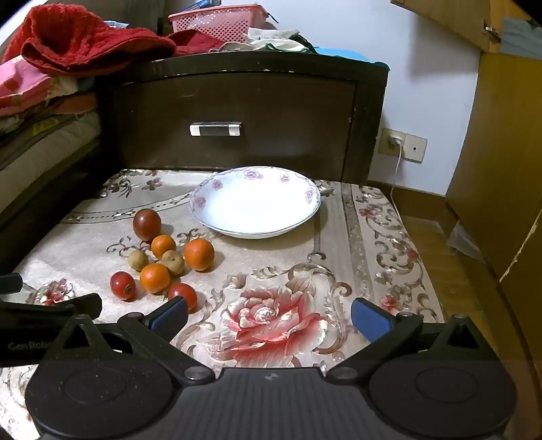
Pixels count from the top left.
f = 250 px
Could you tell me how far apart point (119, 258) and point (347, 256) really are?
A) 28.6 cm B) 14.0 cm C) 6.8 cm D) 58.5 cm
A)
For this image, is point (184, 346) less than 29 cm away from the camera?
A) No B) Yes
B)
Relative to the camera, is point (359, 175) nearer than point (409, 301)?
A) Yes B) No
B)
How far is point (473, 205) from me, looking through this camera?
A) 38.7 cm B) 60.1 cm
B)
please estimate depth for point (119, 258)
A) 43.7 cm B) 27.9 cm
B)
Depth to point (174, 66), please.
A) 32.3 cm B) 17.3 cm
A)
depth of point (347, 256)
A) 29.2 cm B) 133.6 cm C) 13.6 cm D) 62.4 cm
A)
